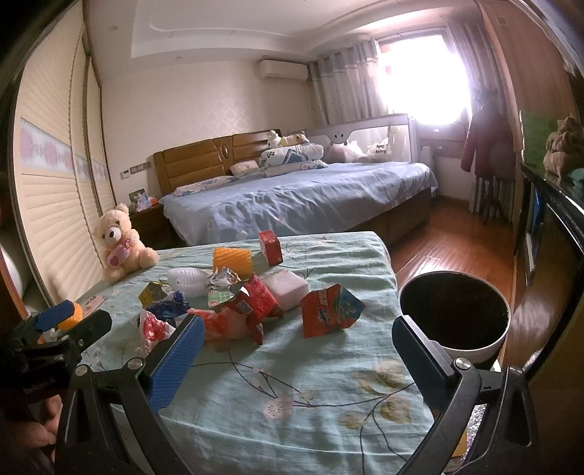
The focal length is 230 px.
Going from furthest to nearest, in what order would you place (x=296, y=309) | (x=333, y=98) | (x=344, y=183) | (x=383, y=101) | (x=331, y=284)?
(x=333, y=98), (x=383, y=101), (x=344, y=183), (x=331, y=284), (x=296, y=309)

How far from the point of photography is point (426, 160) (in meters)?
1.98

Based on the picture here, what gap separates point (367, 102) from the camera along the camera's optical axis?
2366 mm

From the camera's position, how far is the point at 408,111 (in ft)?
7.01

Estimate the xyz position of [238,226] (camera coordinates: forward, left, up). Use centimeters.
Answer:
(70.2, 18.4, 7.9)

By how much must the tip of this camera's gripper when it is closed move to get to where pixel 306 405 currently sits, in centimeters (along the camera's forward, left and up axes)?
(4.8, -0.8, -11.0)

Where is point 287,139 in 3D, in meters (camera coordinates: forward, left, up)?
(1.950, 0.087, 1.051)

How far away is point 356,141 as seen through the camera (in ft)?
7.60

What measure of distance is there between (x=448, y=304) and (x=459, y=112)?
2.59 meters

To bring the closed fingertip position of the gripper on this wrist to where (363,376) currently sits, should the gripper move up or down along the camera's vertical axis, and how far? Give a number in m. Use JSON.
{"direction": "down", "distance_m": 0.091}

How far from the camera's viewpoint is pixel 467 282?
32.4 cm

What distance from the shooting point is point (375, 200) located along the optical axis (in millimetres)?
1074

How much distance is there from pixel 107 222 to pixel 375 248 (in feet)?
2.26

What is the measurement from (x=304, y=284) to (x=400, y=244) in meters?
1.37

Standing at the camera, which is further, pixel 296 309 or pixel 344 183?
pixel 344 183

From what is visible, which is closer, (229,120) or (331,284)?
(331,284)

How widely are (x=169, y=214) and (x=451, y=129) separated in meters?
2.97

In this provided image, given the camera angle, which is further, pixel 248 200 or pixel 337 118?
pixel 337 118

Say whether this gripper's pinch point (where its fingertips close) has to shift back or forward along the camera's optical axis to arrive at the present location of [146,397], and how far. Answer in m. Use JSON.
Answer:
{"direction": "back", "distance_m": 0.080}

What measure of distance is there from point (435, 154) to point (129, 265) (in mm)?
2871

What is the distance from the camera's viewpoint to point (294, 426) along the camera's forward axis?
15.8 centimetres

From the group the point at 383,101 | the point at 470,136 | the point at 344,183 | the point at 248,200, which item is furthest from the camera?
the point at 383,101

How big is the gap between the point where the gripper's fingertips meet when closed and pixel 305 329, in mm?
151

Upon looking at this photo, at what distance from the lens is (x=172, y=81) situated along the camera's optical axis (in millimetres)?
1883

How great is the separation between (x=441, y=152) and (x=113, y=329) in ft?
9.71

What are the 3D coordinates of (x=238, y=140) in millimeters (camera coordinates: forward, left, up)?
(2595, 750, 1425)

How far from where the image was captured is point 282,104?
2.88 metres
